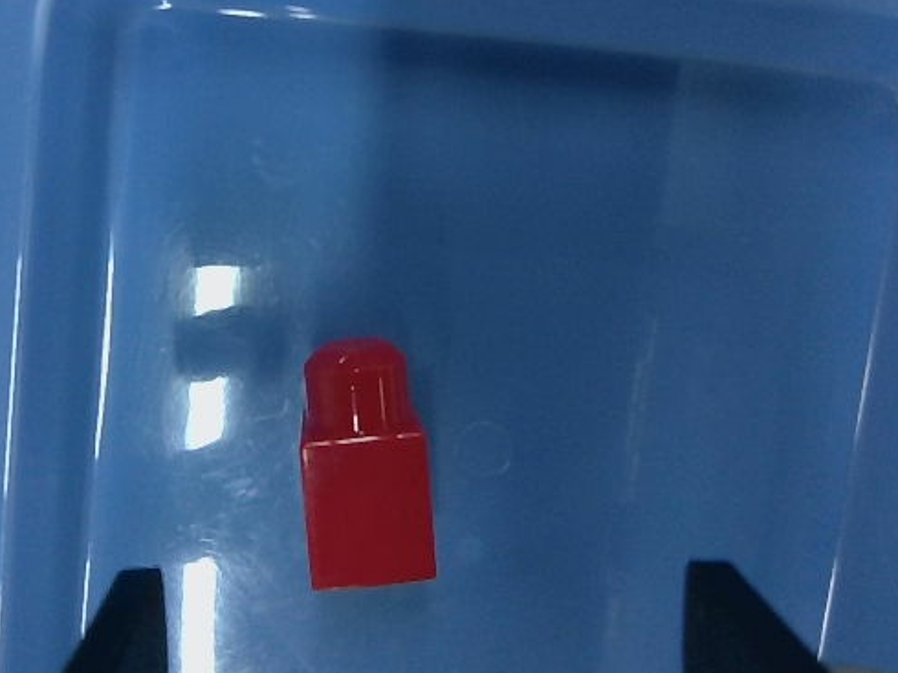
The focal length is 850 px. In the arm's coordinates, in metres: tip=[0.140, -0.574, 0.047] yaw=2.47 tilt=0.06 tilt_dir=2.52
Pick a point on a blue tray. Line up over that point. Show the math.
Blue tray: pixel (55, 202)
Spot straight below the gripper: (396, 504)
Error right in the image ≈ -0.076 m
Error up in the image ≈ 0.072 m
Image right, in the arm's axes = (cos(yaw), sin(yaw)) = (cos(2.47), sin(2.47)) = (-0.783, 0.622)
Image up, in the arm's axes = (-sin(yaw), cos(yaw)) = (-0.622, -0.783)
Move = error right * image right + error up * image up = -0.076 * (-0.783, 0.622) + 0.072 * (-0.622, -0.783) = (0.015, -0.104) m
New position = tip + move = (0.140, -0.574) + (0.015, -0.104) = (0.155, -0.678) m
Length of the move = sqrt(0.015^2 + (-0.104)^2) = 0.105 m
Lined up to begin with (within 0.02 m)? 0.105 >= 0.02, so no
